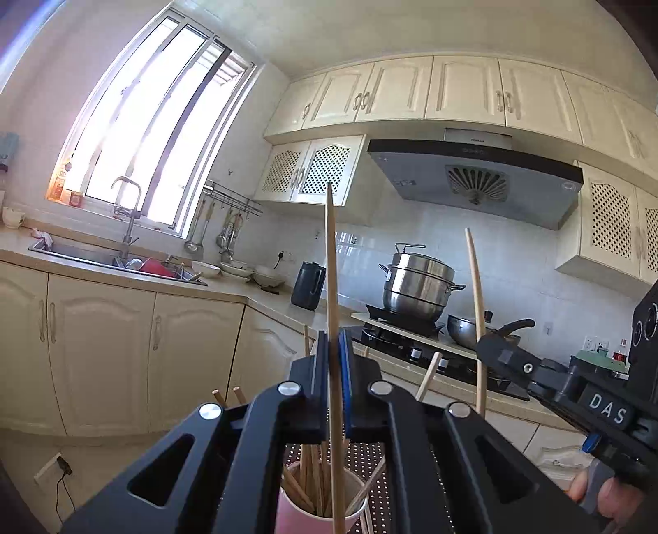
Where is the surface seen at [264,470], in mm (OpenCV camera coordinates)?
(-16, 46, 45)

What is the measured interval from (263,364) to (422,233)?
1041 mm

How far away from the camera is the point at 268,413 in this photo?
0.217 feet

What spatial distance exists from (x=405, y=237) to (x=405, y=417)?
1373mm

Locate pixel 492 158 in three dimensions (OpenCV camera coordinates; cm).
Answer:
(61.7, -44.9, 74.7)

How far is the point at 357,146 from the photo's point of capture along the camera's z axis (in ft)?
4.149

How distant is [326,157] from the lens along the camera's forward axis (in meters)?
1.372

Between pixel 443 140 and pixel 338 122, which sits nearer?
pixel 443 140

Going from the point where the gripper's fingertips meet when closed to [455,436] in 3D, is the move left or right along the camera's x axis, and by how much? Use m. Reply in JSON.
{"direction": "right", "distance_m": 0.036}

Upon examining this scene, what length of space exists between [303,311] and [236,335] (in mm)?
341

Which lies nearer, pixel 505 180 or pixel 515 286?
pixel 505 180

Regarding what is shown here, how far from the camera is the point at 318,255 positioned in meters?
1.644

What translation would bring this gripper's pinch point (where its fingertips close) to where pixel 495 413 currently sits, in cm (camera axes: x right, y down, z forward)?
(48.7, 37.2, 42.0)

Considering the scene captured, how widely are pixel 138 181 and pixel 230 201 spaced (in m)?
0.653

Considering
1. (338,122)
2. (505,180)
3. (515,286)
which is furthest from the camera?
(338,122)

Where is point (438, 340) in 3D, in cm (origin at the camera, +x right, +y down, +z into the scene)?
(40.3, 24.2, 87.0)

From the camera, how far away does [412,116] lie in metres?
1.017

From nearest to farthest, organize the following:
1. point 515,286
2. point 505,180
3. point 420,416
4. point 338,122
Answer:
1. point 420,416
2. point 505,180
3. point 515,286
4. point 338,122

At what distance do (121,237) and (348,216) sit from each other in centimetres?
130.8

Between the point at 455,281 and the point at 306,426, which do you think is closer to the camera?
the point at 306,426

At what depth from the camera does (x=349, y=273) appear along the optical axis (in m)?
1.503

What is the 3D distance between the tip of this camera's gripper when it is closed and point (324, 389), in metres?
0.047

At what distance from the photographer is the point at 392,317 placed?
988 millimetres

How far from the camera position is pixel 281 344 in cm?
96.3

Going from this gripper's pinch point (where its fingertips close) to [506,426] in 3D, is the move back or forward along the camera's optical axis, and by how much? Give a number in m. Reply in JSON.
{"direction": "forward", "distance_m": 0.377}

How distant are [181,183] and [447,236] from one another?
1.600m

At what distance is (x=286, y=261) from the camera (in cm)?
177.7
